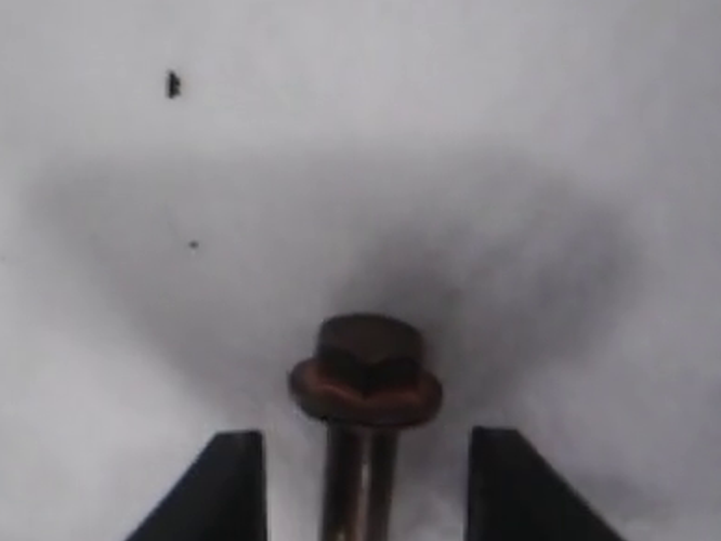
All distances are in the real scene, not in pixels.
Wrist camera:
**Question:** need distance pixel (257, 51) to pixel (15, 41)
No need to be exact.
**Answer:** 4 centimetres

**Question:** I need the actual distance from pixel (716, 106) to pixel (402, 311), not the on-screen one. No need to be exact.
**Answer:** 5 centimetres

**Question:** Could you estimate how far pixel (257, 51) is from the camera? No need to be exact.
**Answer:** 13 centimetres

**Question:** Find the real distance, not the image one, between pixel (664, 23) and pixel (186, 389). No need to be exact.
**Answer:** 9 centimetres

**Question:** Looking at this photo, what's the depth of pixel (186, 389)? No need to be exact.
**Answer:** 15 centimetres

